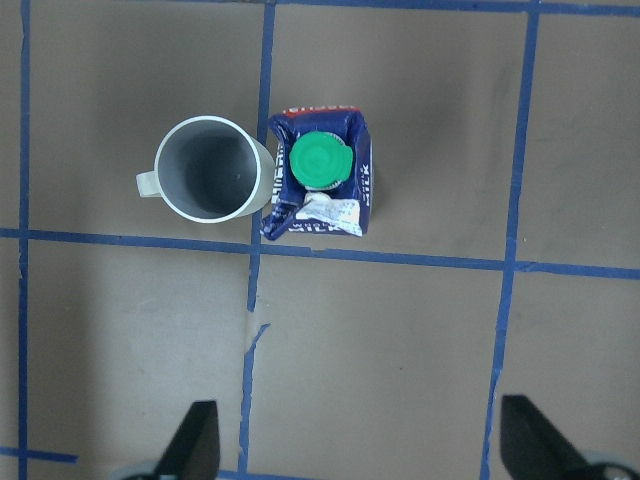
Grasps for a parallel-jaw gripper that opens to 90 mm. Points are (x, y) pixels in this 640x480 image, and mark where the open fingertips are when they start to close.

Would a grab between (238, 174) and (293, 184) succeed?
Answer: No

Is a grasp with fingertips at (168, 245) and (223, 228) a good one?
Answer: No

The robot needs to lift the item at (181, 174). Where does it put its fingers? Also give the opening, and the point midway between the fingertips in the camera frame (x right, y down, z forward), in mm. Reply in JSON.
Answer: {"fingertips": [[210, 225], [226, 117]], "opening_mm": 90, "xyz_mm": [-89, -54, 384]}

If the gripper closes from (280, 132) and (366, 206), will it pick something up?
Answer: No

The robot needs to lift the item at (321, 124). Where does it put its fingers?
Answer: [[260, 172], [386, 174]]

